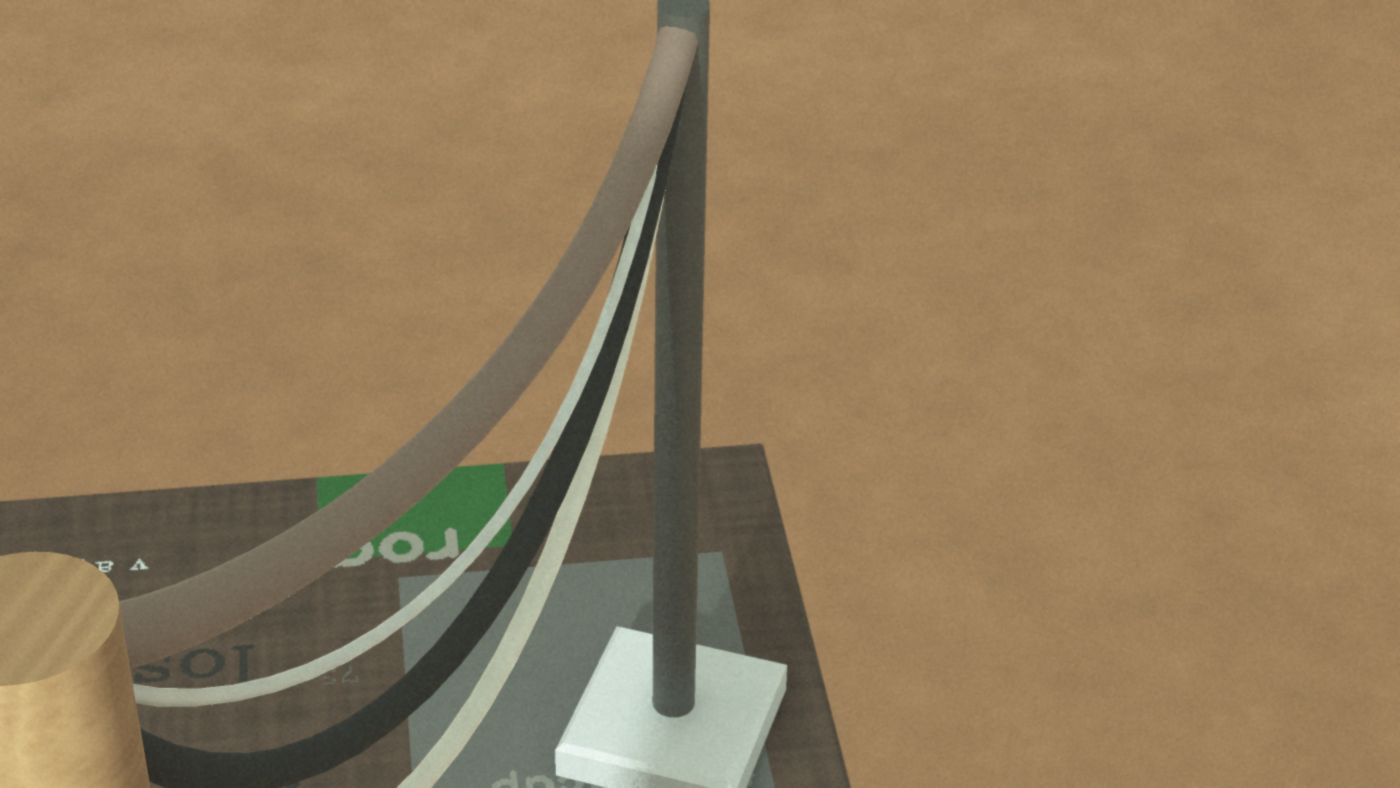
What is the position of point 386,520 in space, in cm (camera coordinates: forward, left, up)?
(48.2, 6.0, -2.4)

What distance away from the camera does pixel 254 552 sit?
438mm

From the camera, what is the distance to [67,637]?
353mm

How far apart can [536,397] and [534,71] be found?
497mm

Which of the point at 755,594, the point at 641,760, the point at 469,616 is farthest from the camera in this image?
the point at 755,594

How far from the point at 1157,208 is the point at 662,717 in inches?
57.92

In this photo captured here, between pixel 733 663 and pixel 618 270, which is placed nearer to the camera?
pixel 618 270

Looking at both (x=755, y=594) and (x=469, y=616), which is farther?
(x=755, y=594)

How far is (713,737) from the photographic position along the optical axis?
0.777m

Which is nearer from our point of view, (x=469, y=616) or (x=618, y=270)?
(x=469, y=616)

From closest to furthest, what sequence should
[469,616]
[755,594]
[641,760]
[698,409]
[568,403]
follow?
[469,616] → [568,403] → [698,409] → [641,760] → [755,594]

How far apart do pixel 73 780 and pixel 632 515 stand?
1.732 feet

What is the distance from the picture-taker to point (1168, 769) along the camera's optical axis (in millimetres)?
1643

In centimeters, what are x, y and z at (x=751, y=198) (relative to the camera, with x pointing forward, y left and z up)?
(217.4, -4.5, 17.0)

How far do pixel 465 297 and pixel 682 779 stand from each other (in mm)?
1313

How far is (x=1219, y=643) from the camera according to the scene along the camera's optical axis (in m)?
1.739

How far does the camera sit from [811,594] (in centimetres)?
177.2

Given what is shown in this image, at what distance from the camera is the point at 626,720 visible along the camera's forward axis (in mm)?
782

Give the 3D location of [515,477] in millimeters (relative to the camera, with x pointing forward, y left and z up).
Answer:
(899, 66, -30)

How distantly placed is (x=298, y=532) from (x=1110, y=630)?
4.434 feet

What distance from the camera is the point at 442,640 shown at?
0.552 m

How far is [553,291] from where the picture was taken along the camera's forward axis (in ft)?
1.895

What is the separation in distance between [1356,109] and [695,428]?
1.727 m
